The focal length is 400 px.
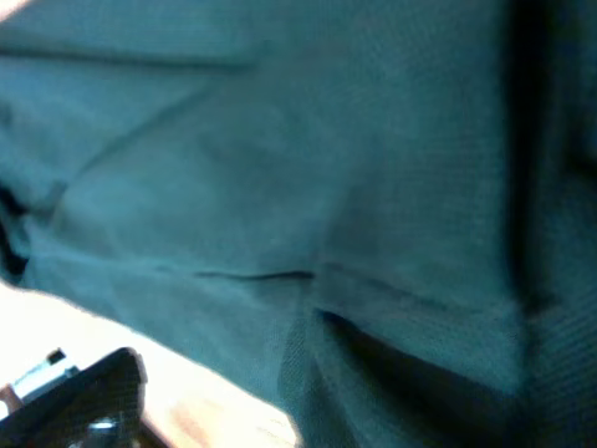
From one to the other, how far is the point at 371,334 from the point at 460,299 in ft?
0.094

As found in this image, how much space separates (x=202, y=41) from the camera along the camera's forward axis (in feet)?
0.352

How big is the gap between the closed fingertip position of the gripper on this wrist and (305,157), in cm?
5.1

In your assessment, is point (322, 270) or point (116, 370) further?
point (322, 270)

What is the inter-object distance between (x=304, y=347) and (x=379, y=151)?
0.070 meters

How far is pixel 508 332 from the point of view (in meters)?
0.078

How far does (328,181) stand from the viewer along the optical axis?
9.6cm

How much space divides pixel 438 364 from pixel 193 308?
107 mm

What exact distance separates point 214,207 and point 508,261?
0.085m

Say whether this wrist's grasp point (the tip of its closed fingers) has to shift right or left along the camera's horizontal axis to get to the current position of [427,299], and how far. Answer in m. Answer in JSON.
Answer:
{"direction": "right", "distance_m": 0.029}

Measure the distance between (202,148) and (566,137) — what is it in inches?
3.56

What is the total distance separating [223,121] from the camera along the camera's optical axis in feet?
0.359

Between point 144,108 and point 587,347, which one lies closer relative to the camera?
point 587,347

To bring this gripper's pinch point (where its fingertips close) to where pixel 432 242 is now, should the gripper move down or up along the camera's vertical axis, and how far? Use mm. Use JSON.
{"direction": "up", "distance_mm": 31}

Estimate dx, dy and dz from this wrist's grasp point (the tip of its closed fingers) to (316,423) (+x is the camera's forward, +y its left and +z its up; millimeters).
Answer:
(35, -6, -30)

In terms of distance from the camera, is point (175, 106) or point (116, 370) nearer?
point (116, 370)

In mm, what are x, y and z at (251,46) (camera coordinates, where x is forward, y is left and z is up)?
(97, 11, 43)

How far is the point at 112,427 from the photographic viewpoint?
8.2cm

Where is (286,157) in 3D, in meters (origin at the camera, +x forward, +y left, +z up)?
(0.102, 0.003, 0.017)

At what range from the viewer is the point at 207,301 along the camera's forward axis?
0.157 m

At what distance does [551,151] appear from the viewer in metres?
0.065

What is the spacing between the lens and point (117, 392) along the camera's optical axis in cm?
8.1

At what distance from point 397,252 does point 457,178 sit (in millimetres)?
22

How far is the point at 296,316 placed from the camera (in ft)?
0.407

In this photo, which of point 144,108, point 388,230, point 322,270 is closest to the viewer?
point 388,230

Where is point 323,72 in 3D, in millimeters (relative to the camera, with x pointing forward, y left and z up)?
(84, -5, 32)

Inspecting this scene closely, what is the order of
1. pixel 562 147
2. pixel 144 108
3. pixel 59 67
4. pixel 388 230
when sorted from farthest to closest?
pixel 59 67, pixel 144 108, pixel 388 230, pixel 562 147
